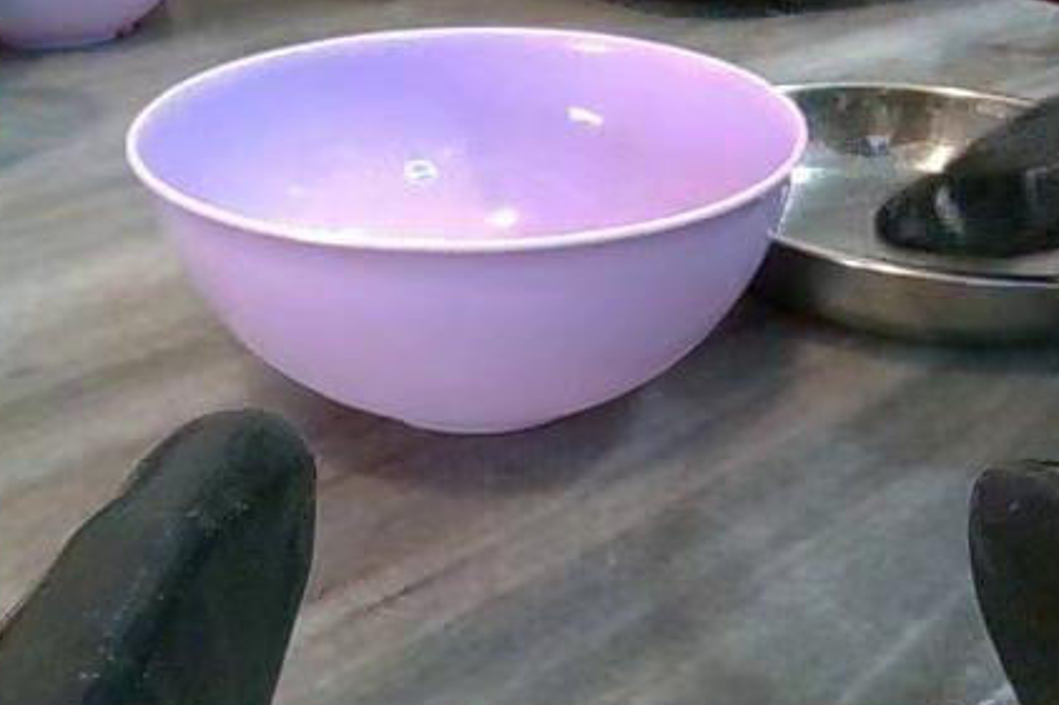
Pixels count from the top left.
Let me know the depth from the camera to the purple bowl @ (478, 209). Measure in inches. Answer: The purple bowl @ (478, 209) sits about 10.8 in away.
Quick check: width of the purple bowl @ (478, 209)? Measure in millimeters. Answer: The purple bowl @ (478, 209): about 115 mm.
